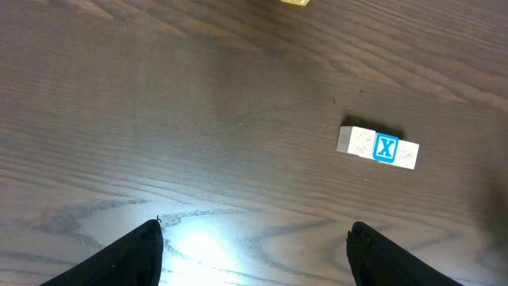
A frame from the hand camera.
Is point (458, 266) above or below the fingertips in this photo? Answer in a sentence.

In the photo, point (458, 266) is below the fingertips.

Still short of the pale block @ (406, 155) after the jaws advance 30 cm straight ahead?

no

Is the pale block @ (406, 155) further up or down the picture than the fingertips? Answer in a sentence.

The pale block @ (406, 155) is further up in the picture.

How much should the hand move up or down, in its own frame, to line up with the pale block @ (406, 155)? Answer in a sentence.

For the arm to point straight at the pale block @ (406, 155), its up/down shift in gripper coordinates is 7.1 cm down.

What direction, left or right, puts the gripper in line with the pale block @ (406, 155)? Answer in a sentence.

Measured against the claw, the pale block @ (406, 155) lies right.

